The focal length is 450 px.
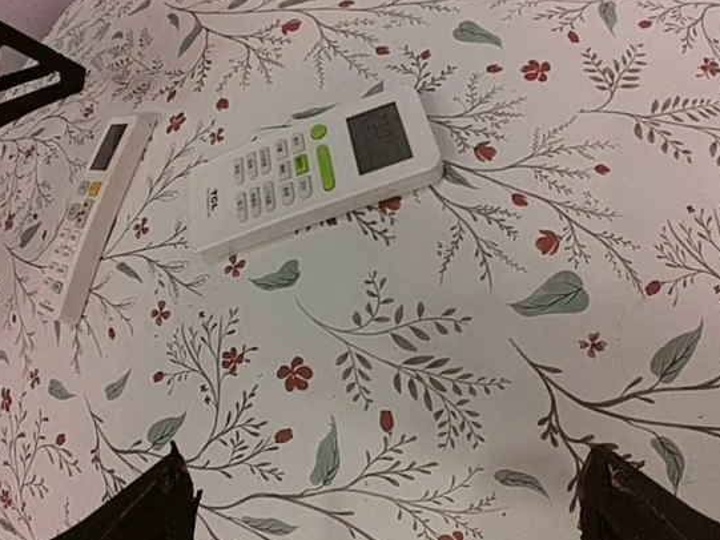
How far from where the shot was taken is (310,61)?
10.50 inches

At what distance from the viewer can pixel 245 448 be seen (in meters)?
0.20

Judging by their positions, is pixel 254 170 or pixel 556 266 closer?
pixel 556 266

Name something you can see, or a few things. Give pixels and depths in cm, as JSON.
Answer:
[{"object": "wider remote", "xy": [312, 172], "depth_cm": 21.9}]

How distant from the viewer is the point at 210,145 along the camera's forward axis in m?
0.27

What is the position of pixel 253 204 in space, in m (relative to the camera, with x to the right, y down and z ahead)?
(-0.053, -0.033, 0.222)

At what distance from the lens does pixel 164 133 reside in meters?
0.29

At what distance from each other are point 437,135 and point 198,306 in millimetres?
154

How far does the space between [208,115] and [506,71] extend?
0.624ft

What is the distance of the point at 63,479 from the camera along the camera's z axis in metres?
0.23

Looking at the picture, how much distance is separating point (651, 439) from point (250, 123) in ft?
0.89

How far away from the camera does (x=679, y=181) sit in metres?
0.18

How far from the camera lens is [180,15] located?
34.1 cm

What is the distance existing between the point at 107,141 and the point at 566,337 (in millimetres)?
309

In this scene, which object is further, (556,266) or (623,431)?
(556,266)

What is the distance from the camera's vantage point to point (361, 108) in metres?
0.22

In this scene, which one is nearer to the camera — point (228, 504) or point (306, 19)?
point (228, 504)

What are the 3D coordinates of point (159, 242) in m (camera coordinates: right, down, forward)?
(-0.122, -0.016, 0.257)
